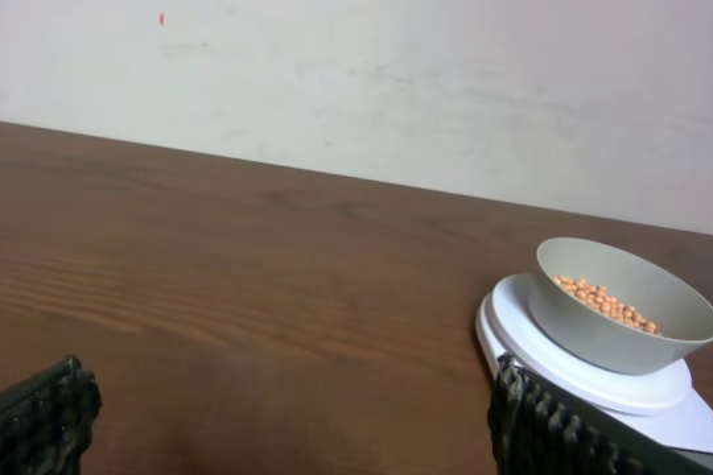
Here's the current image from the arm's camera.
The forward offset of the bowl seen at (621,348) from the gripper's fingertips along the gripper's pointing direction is 0.14 m.
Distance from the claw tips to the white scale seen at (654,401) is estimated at 0.31 m.
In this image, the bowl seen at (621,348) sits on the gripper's right.
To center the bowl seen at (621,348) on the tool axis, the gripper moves 0.21 m right and 0.11 m down.
